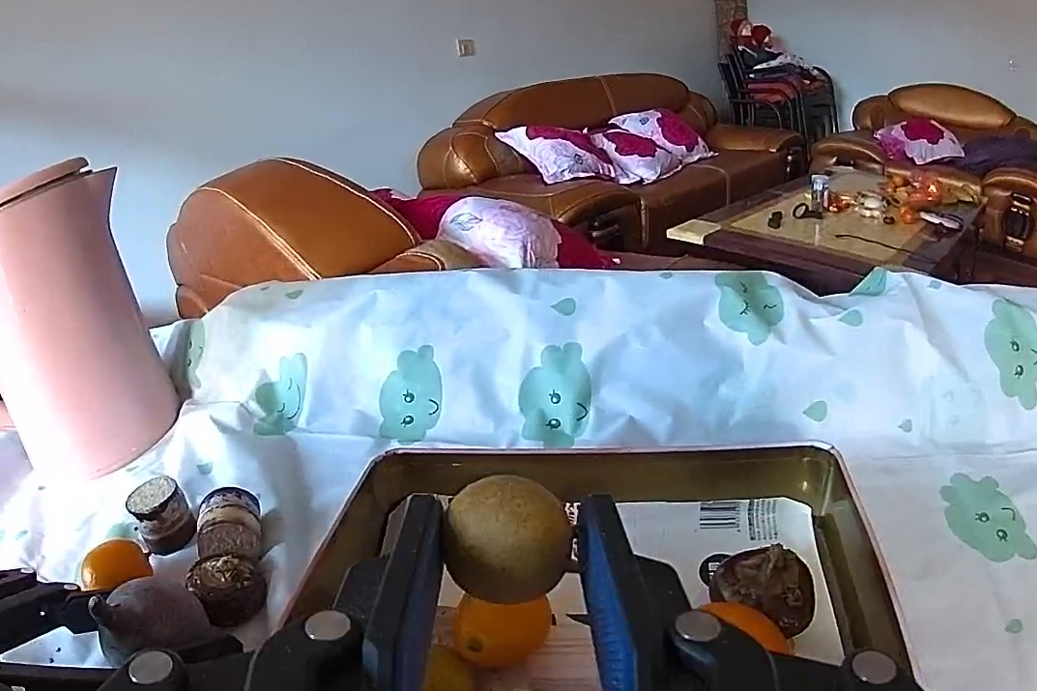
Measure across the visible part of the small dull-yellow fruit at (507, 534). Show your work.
Physical span ≈ 2.6 cm
Endpoints: (507, 475), (507, 603)
Apparent span = 603 − 475 = 128 px
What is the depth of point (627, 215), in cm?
226.1
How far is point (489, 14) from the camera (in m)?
2.71
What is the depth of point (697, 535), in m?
0.24
